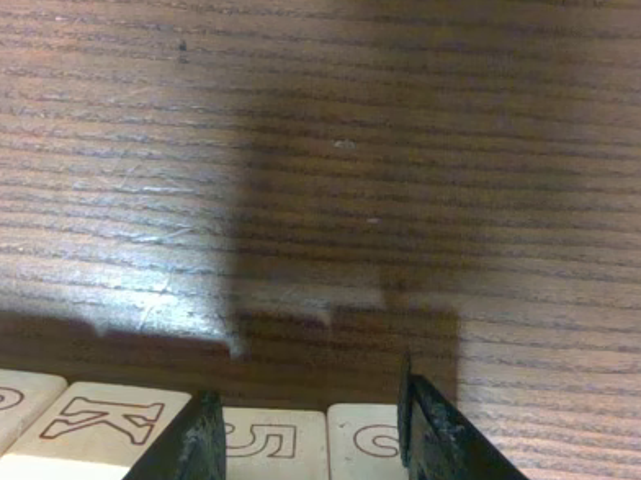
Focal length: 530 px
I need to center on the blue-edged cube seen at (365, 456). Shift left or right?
Horizontally, the blue-edged cube seen at (365, 456) is offset from the gripper to the right.
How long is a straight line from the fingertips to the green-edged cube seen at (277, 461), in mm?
The distance from the fingertips to the green-edged cube seen at (277, 461) is 12 mm.
